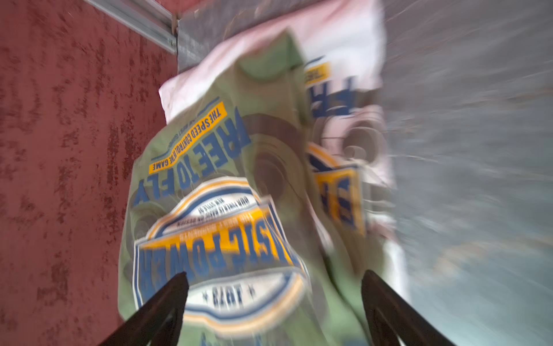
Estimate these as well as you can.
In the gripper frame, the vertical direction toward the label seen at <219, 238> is down.
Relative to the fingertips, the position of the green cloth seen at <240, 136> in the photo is higher.
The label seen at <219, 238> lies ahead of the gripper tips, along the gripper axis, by 7.2 centimeters.
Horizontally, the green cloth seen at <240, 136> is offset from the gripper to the left.
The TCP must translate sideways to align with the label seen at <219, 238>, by 4.8 centimeters to the left.
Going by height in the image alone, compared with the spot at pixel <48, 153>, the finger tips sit lower.
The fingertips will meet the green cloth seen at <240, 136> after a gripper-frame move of 2.3 centimeters to the left, 4.5 centimeters up and 8.0 centimeters forward.
